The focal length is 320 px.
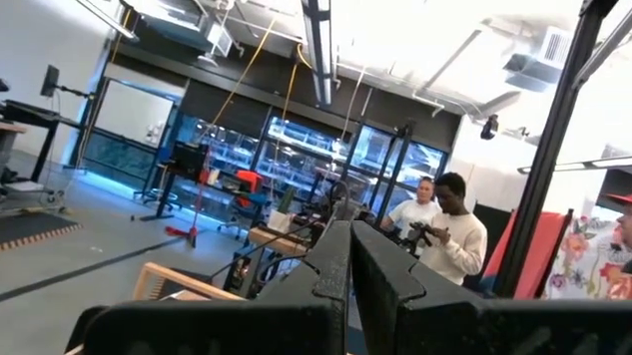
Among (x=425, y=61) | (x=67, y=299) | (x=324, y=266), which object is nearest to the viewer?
(x=324, y=266)

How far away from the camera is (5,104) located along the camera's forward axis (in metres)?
3.470

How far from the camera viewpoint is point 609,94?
128.71 inches

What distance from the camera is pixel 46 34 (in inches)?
172.59

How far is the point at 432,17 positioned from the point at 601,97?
1.981 meters

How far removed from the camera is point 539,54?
9.010ft

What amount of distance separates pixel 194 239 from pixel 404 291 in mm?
5102

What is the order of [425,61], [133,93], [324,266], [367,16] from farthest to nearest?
[133,93] > [425,61] > [367,16] > [324,266]

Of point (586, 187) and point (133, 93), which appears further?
point (133, 93)

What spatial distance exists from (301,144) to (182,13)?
8.115 feet

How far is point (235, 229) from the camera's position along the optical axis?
5.294 meters

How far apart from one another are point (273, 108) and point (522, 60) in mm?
3570

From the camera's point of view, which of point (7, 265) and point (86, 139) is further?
point (86, 139)

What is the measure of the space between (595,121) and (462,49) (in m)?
1.739

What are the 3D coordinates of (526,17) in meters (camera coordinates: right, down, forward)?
(1.864, -1.418, 2.822)

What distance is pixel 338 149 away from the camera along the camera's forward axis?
528.8 centimetres

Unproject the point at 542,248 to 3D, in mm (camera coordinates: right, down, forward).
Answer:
(2437, 770, 3413)

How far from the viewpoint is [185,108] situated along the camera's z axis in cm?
537.1

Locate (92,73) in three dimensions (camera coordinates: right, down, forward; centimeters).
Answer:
(-349.3, -162.6, 503.9)

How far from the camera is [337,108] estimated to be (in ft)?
17.493

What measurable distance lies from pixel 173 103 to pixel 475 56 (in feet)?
14.731

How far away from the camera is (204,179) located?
5.163 m

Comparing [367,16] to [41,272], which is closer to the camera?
[41,272]
